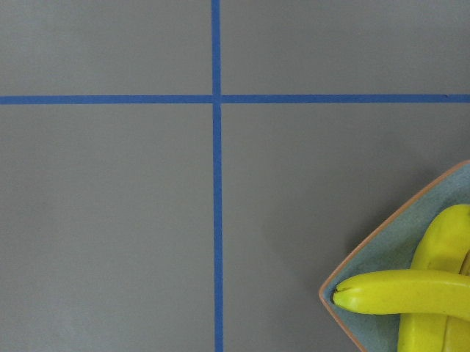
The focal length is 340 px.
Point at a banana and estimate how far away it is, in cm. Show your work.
Pixel: (410, 290)
Opposite edges: (400, 312), (403, 270)
Span in the image = √((403 − 400)² + (312 − 270)²) = 42 px
Physical span ≈ 4.0 cm
Depth = focal length × physical span / span in the image = 340 × 4.0 / 42 = 32.4 cm
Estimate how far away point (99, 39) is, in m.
0.42
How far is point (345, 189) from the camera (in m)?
0.41
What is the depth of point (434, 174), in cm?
41.1
